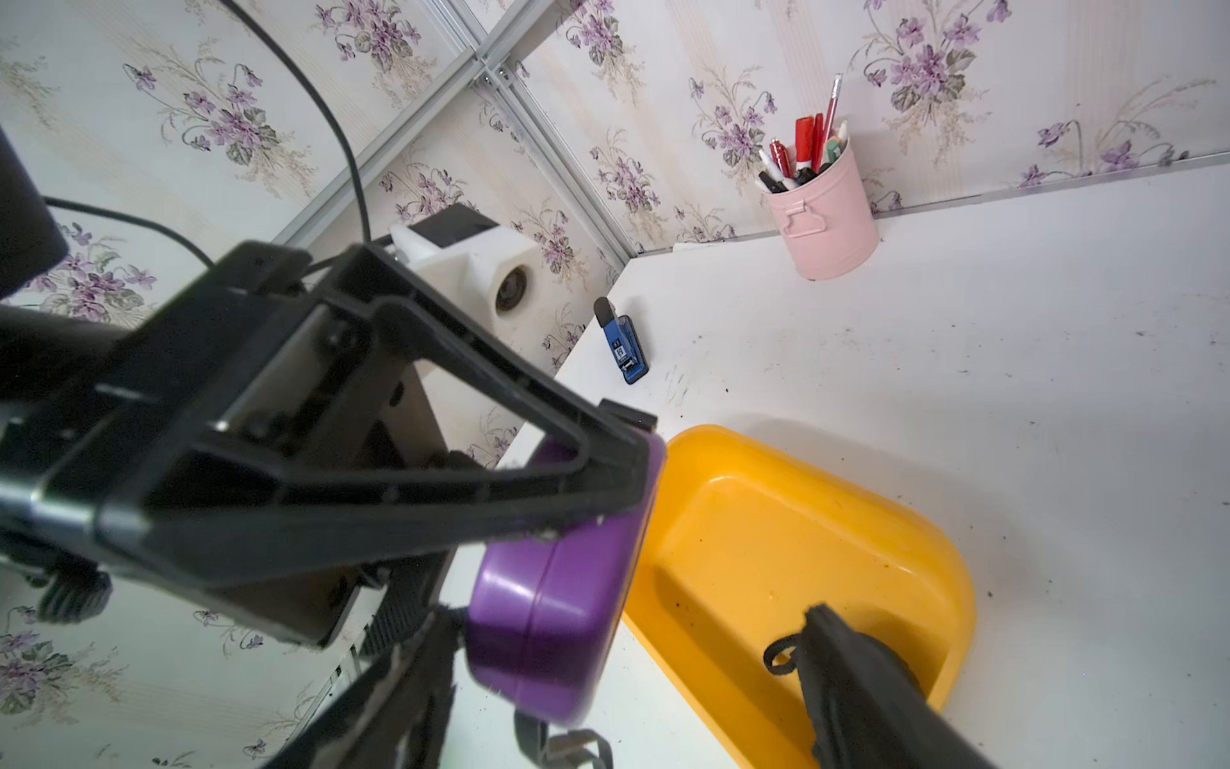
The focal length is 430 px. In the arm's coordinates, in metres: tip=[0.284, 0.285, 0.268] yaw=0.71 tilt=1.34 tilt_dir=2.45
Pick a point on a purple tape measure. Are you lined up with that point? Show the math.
Purple tape measure: pixel (553, 625)
Going straight down, the gripper lands at: (621, 628)
Gap right in the picture ≈ -0.008 m
Gap up in the picture ≈ -0.002 m
Picture right, in the arm's axes = (cos(yaw), sin(yaw)) = (cos(0.71), sin(0.71)) = (0.758, 0.652)
Picture up, in the arm's axes = (-sin(yaw), cos(yaw)) = (-0.652, 0.758)
Move = gap right × picture right + gap up × picture up = -0.008 × (0.758, 0.652) + (-0.002) × (-0.652, 0.758) = (-0.005, -0.007) m
Target = tip + move = (0.284, 0.285) + (-0.005, -0.007) = (0.279, 0.278) m
Distance to move = √((-0.005)² + (-0.007)²) = 0.009 m
Lined up (within 0.02 m)? 0.009 < 0.02, so yes
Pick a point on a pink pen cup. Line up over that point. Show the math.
Pink pen cup: pixel (825, 220)
Going straight down, the gripper lands at: (621, 628)
Gap right in the picture ≈ 0.118 m
Gap up in the picture ≈ 0.392 m
Picture right, in the arm's axes = (cos(yaw), sin(yaw)) = (cos(0.71), sin(0.71)) = (0.758, 0.652)
Picture up, in the arm's axes = (-sin(yaw), cos(yaw)) = (-0.652, 0.758)
Move = gap right × picture right + gap up × picture up = 0.118 × (0.758, 0.652) + 0.392 × (-0.652, 0.758) = (-0.166, 0.374) m
Target = tip + move = (0.284, 0.285) + (-0.166, 0.374) = (0.118, 0.659) m
Distance to move = √((-0.166)² + 0.374²) = 0.409 m
Lined up before the move (within 0.02 m)? 0.409 ≥ 0.02, so no
